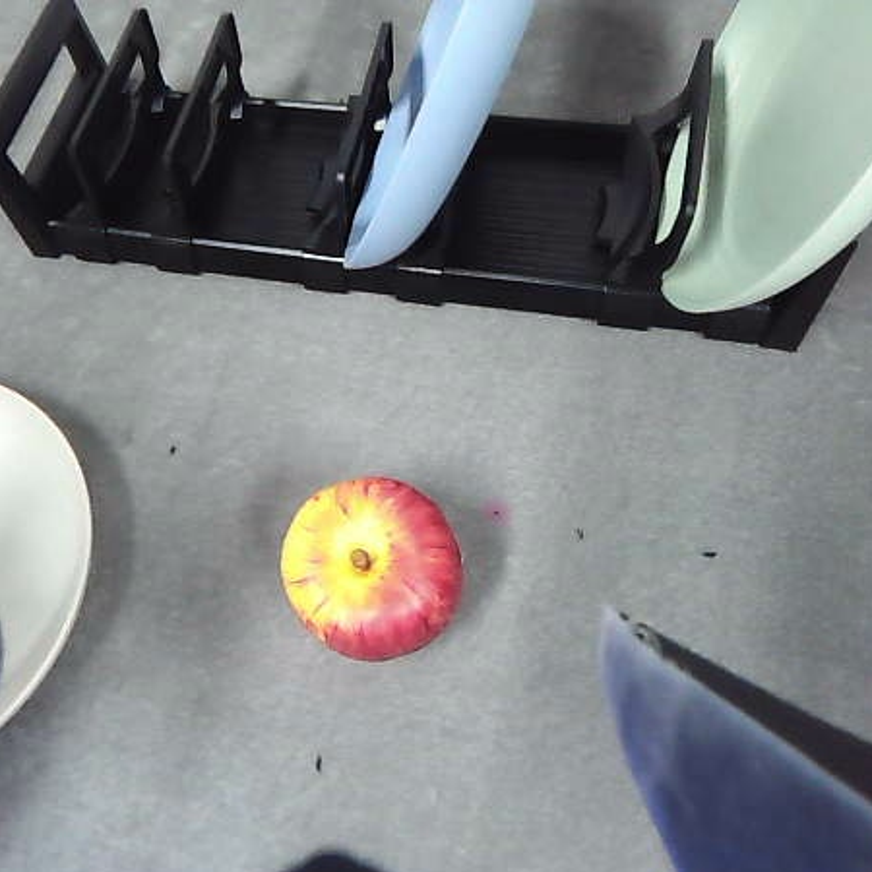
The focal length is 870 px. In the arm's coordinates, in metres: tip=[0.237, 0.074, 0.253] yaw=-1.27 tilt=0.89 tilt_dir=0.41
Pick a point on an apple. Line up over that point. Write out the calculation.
Apple: at (373, 568)
Where the gripper would land: (392, 829)
Gap right in the image ≈ -0.001 m
Gap up in the image ≈ 0.083 m
Image right, in the arm's axes = (cos(yaw), sin(yaw)) = (cos(-1.27), sin(-1.27)) = (0.296, -0.955)
Image up, in the arm's axes = (-sin(yaw), cos(yaw)) = (0.955, 0.296)
Move = gap right × image right + gap up × image up = -0.001 × (0.296, -0.955) + 0.083 × (0.955, 0.296) = (0.079, 0.026) m
New position = tip + move = (0.237, 0.074) + (0.079, 0.026) = (0.316, 0.100) m
Length of the move = √(0.079² + 0.026²) = 0.083 m
Lined up already (within 0.02 m)? 0.083 ≥ 0.02, so no
